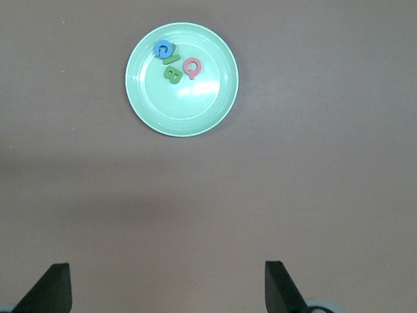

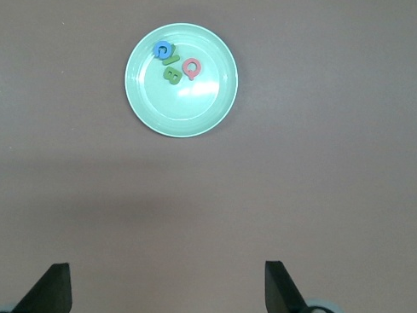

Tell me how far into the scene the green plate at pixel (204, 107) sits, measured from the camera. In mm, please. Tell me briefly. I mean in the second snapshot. Estimated at 600 mm.
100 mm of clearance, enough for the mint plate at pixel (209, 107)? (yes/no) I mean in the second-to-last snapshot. no
